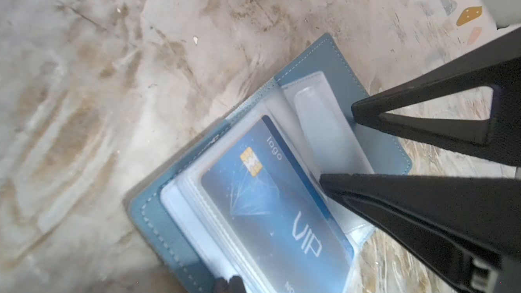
- I need to center on the blue credit card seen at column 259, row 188. Shift left or right?
- right
- what depth is the blue credit card at
Roughly is fine. Don't use digits.
- eleven centimetres
